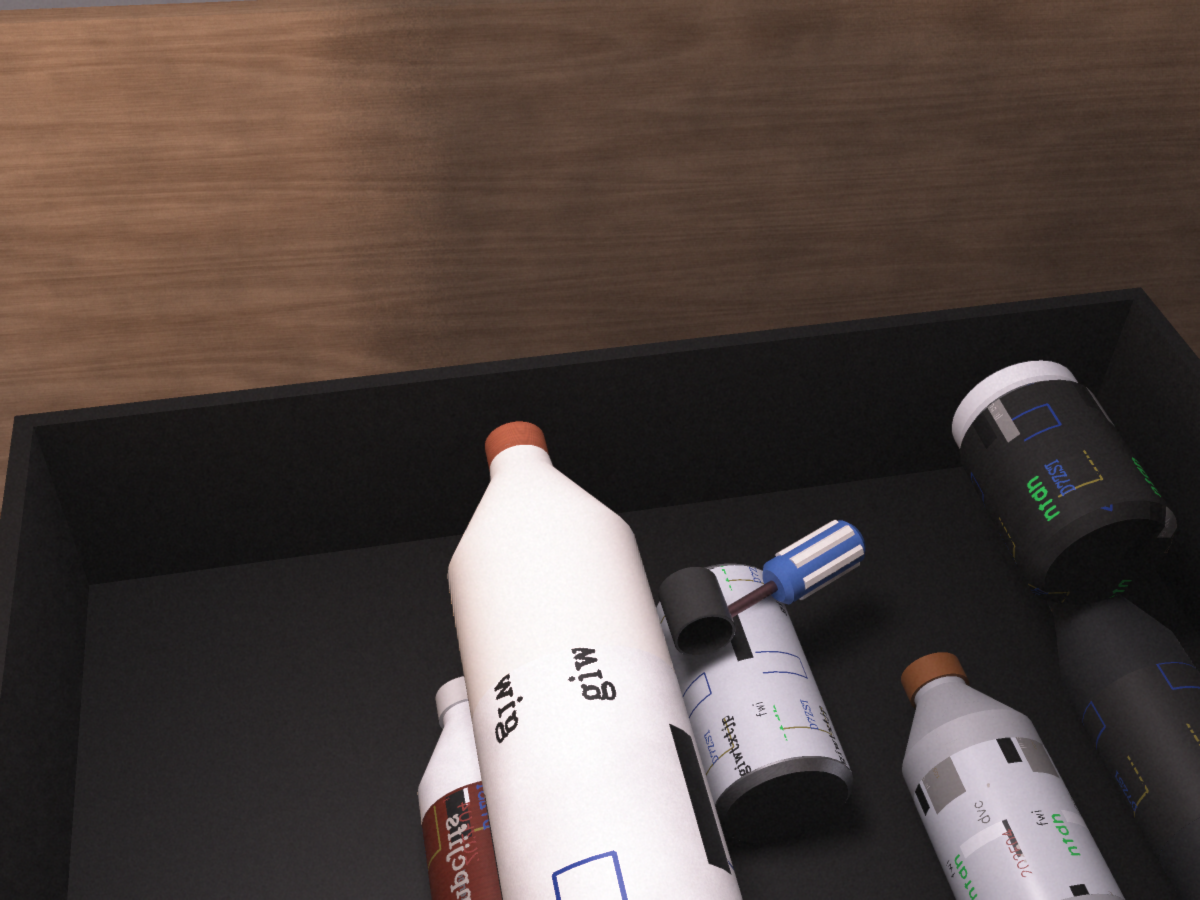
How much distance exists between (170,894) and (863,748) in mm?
333

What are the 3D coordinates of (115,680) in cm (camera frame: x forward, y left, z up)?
(69.1, 24.6, -11.7)

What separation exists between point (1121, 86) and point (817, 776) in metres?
0.723

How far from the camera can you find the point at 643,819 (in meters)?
0.490

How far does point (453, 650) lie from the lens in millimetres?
711

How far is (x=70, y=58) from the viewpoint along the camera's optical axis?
93.6 centimetres

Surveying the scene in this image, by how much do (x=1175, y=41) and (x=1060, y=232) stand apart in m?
0.182

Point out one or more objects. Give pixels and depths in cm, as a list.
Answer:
- can [761, 722]: 60.6 cm

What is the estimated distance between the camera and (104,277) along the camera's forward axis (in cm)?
106.2

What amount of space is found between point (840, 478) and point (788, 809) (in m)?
0.248

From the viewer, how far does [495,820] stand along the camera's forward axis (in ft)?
1.709

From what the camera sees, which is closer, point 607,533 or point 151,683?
point 607,533

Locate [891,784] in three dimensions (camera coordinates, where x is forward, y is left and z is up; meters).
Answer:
(0.660, -0.141, -0.162)

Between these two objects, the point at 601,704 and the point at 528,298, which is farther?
the point at 528,298

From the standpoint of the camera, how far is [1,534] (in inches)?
23.76

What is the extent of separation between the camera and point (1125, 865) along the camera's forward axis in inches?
24.91

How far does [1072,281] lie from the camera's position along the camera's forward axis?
1218 mm
